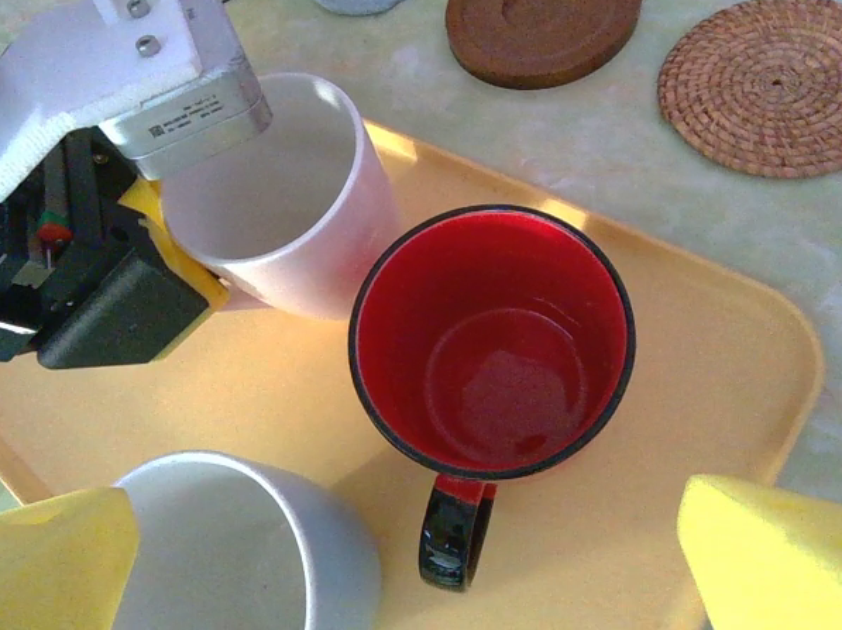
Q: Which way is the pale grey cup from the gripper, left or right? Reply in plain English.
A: Aligning the TCP with the pale grey cup requires a shift to the left.
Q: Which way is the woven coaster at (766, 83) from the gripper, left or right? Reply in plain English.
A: Aligning the TCP with the woven coaster at (766, 83) requires a shift to the right.
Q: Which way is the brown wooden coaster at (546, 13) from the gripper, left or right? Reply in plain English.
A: Aligning the TCP with the brown wooden coaster at (546, 13) requires a shift to the right.
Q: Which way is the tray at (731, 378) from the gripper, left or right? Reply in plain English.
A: Aligning the TCP with the tray requires a shift to the right.
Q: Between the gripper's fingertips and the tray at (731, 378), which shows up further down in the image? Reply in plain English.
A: In the image, the gripper's fingertips appear further down.
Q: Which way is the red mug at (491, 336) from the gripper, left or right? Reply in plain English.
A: Aligning the TCP with the red mug requires a shift to the right.
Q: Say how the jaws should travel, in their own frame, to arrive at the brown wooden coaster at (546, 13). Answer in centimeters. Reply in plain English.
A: In the gripper's own frame, the offset from the fingertips to the brown wooden coaster at (546, 13) is 8.5 cm right, 8.7 cm up and 28.3 cm forward.
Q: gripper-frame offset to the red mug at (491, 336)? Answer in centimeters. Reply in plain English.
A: The TCP reaches the red mug at (491, 336) after a tool-frame translation of 4.1 cm right, 5.0 cm down and 14.9 cm forward.
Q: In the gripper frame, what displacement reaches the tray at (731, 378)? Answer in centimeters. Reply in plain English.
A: Measured from the fingertips in the gripper's frame, the tray at (731, 378) lies 13.5 cm right, 5.3 cm down and 11.8 cm forward.
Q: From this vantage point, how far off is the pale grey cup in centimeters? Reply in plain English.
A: The pale grey cup is at a depth of 22.1 cm.
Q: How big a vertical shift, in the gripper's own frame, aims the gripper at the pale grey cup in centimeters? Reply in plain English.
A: The gripper's vertical error to the pale grey cup, expressed in its own frame, is 11.4 cm down.
